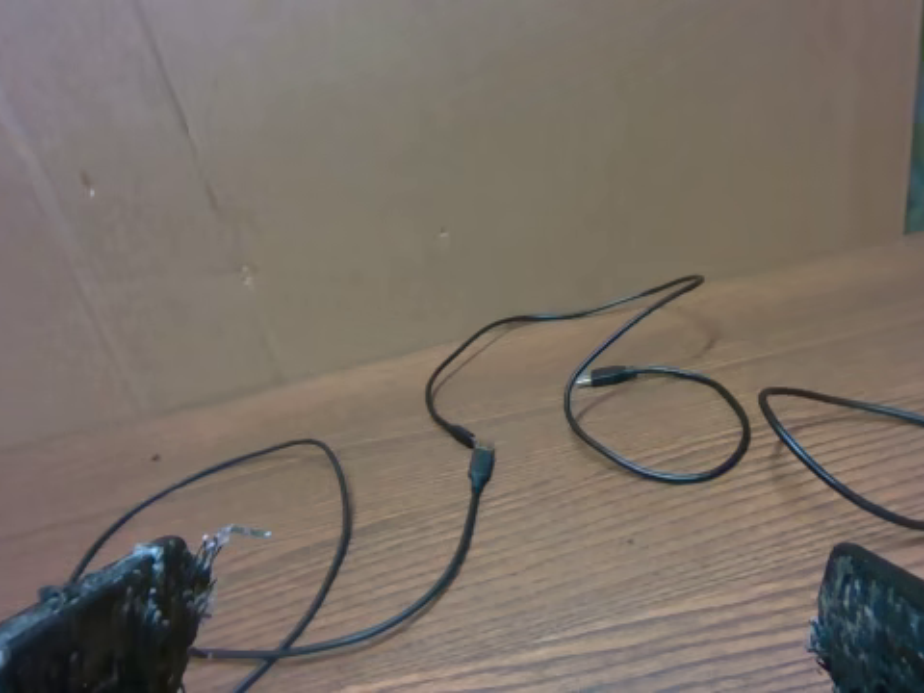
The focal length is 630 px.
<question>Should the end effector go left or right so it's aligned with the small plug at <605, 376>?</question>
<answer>right</answer>
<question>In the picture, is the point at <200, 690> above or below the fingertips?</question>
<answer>below</answer>
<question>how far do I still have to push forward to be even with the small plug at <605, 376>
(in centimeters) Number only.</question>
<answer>37.7</answer>
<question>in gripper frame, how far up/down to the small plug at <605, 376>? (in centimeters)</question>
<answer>down by 16.3</answer>
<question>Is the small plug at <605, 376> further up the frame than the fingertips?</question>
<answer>yes</answer>
